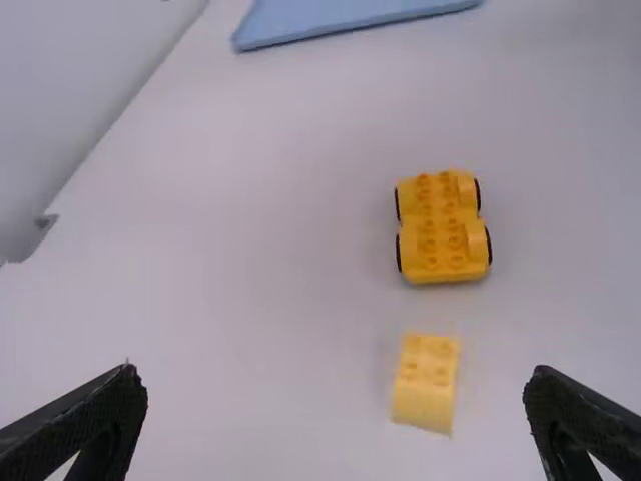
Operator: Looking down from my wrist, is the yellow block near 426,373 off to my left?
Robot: No.
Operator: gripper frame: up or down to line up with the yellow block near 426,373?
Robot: Down.
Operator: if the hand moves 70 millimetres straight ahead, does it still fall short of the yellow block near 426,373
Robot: Yes.
